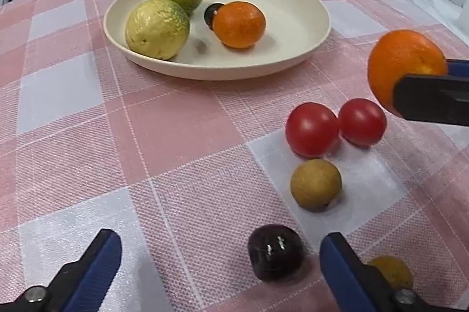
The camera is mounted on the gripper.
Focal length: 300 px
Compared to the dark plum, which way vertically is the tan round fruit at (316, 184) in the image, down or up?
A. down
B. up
B.

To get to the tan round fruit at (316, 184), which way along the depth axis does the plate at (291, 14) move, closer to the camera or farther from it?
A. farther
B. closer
B.

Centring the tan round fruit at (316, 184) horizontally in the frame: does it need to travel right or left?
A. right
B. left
B.

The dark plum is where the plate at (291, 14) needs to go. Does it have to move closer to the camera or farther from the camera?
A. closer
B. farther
A.

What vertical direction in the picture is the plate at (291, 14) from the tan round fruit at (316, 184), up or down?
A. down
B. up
B.

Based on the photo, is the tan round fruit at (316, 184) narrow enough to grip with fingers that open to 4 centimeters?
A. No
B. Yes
B.

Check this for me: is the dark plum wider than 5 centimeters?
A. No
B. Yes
A.

